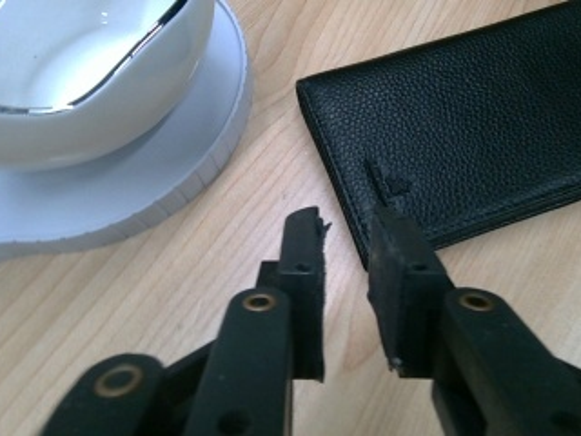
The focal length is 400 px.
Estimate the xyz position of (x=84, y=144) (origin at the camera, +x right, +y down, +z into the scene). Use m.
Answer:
(-0.069, -0.025, 0.133)

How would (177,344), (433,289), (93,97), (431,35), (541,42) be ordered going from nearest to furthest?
(433,289) → (93,97) → (177,344) → (541,42) → (431,35)

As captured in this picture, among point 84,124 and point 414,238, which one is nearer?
point 414,238

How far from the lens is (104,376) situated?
0.06m

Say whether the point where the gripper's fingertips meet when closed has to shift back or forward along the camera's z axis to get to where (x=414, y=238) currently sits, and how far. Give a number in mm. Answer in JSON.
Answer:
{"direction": "back", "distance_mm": 27}

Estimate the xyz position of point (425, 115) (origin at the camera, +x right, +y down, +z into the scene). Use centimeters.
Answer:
(5.9, -4.5, 17.0)

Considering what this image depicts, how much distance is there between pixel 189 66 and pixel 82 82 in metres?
0.08

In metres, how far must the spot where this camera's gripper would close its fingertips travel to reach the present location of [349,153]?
0.07

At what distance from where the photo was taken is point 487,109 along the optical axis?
0.17 meters

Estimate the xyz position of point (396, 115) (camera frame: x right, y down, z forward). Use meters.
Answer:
(0.047, -0.045, 0.172)

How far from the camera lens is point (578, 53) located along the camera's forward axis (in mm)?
175

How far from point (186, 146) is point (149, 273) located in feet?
0.19

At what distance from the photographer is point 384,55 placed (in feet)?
0.61

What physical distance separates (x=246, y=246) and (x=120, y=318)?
5.9cm

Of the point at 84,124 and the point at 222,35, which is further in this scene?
the point at 222,35

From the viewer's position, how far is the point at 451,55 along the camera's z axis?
179 millimetres

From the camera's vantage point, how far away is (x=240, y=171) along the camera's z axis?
7.26 inches

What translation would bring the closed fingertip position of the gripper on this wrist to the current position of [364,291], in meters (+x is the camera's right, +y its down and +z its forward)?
(0.016, 0.022, 0.046)

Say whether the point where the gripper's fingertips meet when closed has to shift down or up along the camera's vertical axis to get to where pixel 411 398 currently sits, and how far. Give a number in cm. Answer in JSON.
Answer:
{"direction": "down", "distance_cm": 5.9}

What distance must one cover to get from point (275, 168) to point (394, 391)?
107mm

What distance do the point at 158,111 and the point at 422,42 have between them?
14.3 cm

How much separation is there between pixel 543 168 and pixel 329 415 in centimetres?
13.1

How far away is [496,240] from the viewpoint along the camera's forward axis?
0.16m

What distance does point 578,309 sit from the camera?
0.491 ft

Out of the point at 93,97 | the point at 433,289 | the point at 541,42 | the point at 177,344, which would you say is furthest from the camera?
the point at 541,42

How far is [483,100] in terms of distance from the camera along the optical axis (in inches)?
6.71

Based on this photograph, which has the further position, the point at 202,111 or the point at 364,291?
the point at 202,111
